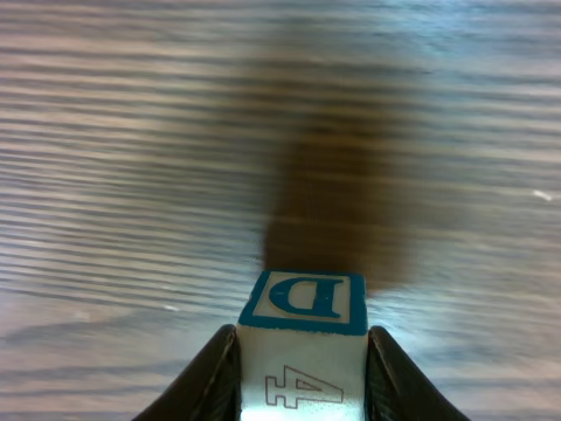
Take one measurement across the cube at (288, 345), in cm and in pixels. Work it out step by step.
Physical size: about 2.8 cm
Endpoints: (240, 345), (366, 345)
Size in pixels = 366 - 240 = 126 px
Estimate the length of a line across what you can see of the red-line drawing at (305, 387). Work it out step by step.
Physical size: about 1.6 cm
Endpoints: (265, 387), (337, 387)
Size in pixels = 337 - 265 = 72 px
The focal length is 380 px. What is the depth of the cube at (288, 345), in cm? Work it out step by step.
Depth = focal length * physical size / size in pixels = 380 * 2.8 / 126 = 8.4 cm
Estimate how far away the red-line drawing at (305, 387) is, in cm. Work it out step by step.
Depth = focal length * physical size / size in pixels = 380 * 1.6 / 72 = 8.4 cm
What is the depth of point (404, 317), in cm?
11.3
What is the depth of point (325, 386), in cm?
8.3
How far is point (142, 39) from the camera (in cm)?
9.9
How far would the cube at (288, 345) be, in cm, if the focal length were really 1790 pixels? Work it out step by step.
Depth = focal length * physical size / size in pixels = 1790 * 2.8 / 126 = 39.8 cm
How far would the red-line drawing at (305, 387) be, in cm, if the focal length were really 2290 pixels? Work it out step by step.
Depth = focal length * physical size / size in pixels = 2290 * 1.6 / 72 = 50.9 cm
